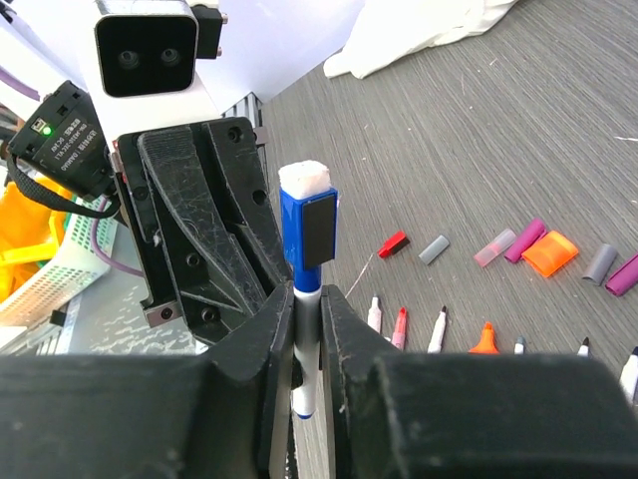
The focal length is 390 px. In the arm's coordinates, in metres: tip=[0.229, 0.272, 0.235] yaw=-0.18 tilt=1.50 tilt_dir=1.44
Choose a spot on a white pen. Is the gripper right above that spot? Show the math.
White pen: pixel (437, 336)
Going straight down, the gripper lands at: (458, 406)
Error right in the picture ≈ -0.005 m
Error up in the picture ≈ 0.057 m
Picture right, in the arm's axes = (cos(yaw), sin(yaw)) = (cos(-0.18), sin(-0.18)) = (0.984, -0.179)
Picture up, in the arm's axes = (-sin(yaw), cos(yaw)) = (0.179, 0.984)
Move = error right · picture right + error up · picture up = -0.005 · (0.984, -0.179) + 0.057 · (0.179, 0.984) = (0.005, 0.057) m
Target = tip + move = (0.229, 0.272) + (0.005, 0.057) = (0.234, 0.329) m
Distance to move = √(0.005² + 0.057²) = 0.057 m
Lined up (within 0.02 m)? 0.057 ≥ 0.02, so no
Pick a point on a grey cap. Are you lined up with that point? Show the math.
Grey cap: pixel (605, 254)
Going straight down, the gripper lands at: (458, 406)
Error right in the picture ≈ 0.131 m
Error up in the picture ≈ 0.089 m
Picture right, in the arm's axes = (cos(yaw), sin(yaw)) = (cos(-0.18), sin(-0.18)) = (0.984, -0.179)
Picture up, in the arm's axes = (-sin(yaw), cos(yaw)) = (0.179, 0.984)
Move = error right · picture right + error up · picture up = 0.131 · (0.984, -0.179) + 0.089 · (0.179, 0.984) = (0.145, 0.064) m
Target = tip + move = (0.229, 0.272) + (0.145, 0.064) = (0.374, 0.336) m
Distance to move = √(0.145² + 0.064²) = 0.158 m
Lined up (within 0.02 m)? 0.158 ≥ 0.02, so no
